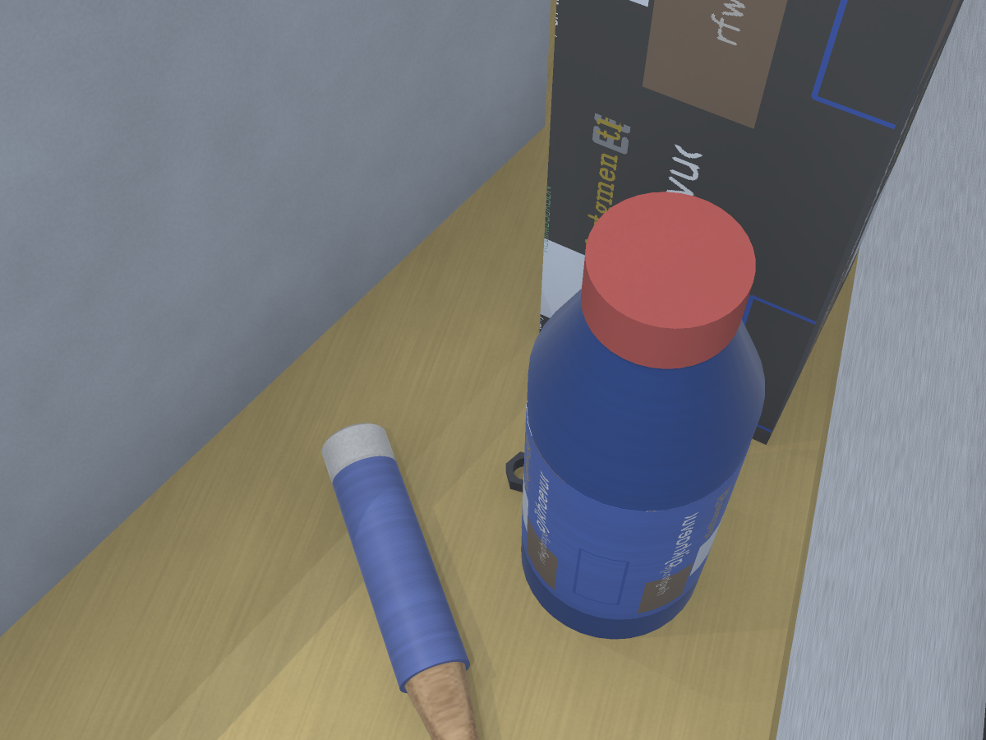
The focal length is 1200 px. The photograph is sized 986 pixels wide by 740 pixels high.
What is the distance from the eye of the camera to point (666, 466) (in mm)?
230

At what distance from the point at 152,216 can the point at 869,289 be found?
1114 mm

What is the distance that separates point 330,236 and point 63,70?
117 mm

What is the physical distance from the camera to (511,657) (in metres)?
0.308

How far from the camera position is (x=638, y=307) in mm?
205

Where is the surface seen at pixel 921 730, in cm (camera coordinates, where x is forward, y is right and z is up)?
(102.9, 36.8, -31.0)

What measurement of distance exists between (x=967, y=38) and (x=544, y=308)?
4.333 feet

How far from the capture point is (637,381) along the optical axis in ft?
0.720

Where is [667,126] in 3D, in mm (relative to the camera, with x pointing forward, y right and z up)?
(259, 38, 53)

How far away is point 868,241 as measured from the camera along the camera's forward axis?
1.305 meters

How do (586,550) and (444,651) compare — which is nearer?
(586,550)

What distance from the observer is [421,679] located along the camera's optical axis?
289 mm

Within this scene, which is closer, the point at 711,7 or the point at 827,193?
the point at 711,7

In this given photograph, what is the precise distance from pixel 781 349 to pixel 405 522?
0.106 metres

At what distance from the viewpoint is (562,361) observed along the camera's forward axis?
23.2cm

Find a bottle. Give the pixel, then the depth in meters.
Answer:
(639, 416), 0.224 meters

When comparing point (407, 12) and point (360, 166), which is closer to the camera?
point (407, 12)

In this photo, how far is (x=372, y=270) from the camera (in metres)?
0.363
